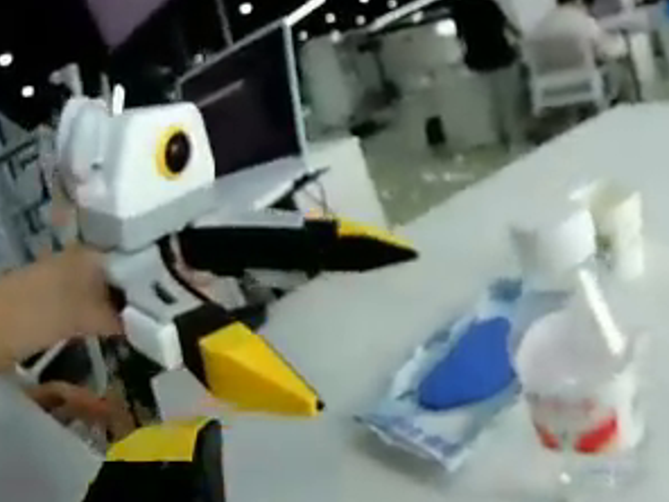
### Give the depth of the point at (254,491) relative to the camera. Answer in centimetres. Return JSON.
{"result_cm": 34.3}

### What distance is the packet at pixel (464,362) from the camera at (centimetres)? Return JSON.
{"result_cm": 36.6}

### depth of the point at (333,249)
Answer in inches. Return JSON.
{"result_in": 10.6}

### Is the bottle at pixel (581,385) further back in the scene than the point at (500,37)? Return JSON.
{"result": false}

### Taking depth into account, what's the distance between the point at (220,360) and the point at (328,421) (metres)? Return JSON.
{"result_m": 0.237}

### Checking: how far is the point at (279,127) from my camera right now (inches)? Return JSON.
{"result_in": 29.6}

